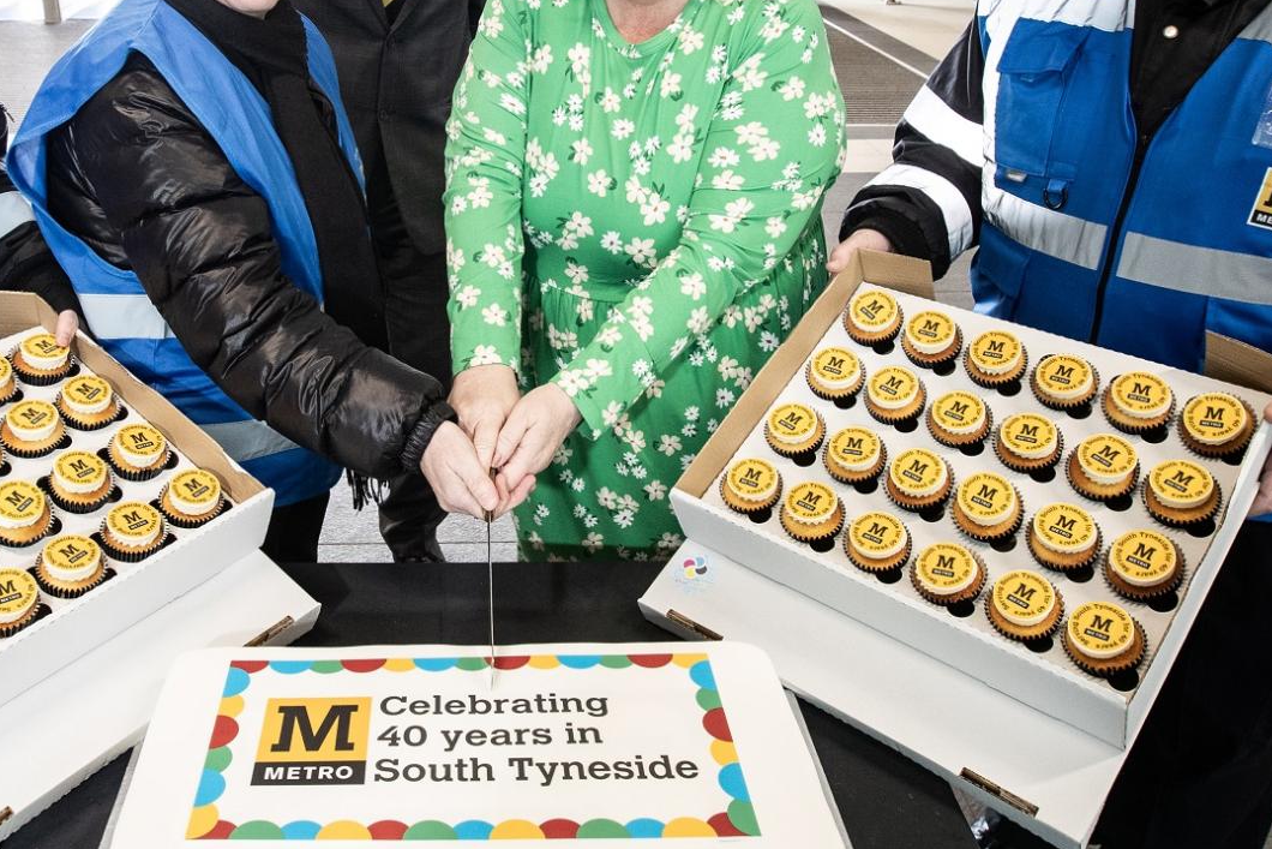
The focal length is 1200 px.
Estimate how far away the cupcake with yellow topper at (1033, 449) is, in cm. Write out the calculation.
Endpoints: (993, 444), (1063, 444)
Real size ~ 6.3 cm
Size in pixels = 1063 - 993 = 70 px
Depth = focal length * real size / size in pixels = 1200 * 6.3 / 70 = 108.0 cm
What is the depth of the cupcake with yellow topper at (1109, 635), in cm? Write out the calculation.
Endpoints: (1061, 639), (1147, 639)
Real size ~ 6.5 cm
Size in pixels = 1147 - 1061 = 86 px
Depth = focal length * real size / size in pixels = 1200 * 6.5 / 86 = 90.7 cm
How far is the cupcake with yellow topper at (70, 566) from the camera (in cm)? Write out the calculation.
Endpoints: (33, 571), (108, 571)
Real size ~ 6.3 cm
Size in pixels = 108 - 33 = 75 px
Depth = focal length * real size / size in pixels = 1200 * 6.3 / 75 = 100.8 cm
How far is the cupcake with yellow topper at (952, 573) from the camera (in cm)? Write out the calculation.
Endpoints: (913, 557), (981, 591)
Real size ~ 6.3 cm
Size in pixels = sqrt((981 - 913)**2 + (591 - 557)**2) = 76 px
Depth = focal length * real size / size in pixels = 1200 * 6.3 / 76 = 99.5 cm
